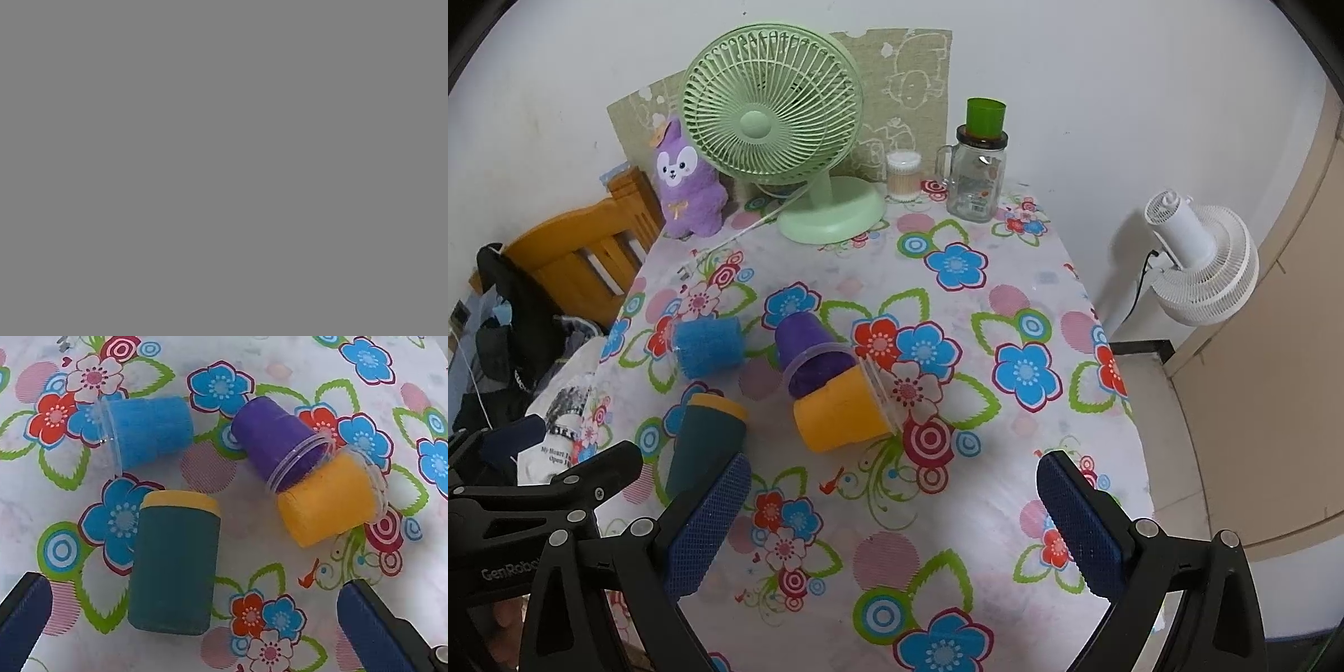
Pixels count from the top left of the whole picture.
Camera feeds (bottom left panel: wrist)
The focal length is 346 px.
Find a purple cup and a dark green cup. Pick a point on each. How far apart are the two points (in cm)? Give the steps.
Purple cup: pixel (276, 436), depth ≈ 29.0 cm
Dark green cup: pixel (174, 569), depth ≈ 25.1 cm
Gap across the image ≈ 13.4 cm
Depth gap = 29.0 − 25.1 = 3.9 cm
Straight-line distance = √(gap across the image² + depth gap²) = √(13.4² + 3.9²) = 14.0 cm
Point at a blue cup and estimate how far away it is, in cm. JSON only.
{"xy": [149, 431], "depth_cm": 29.9}
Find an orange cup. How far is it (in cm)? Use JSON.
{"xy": [330, 504], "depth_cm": 27.0}
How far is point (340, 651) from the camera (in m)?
0.269
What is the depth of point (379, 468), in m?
0.347
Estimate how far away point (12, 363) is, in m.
0.402
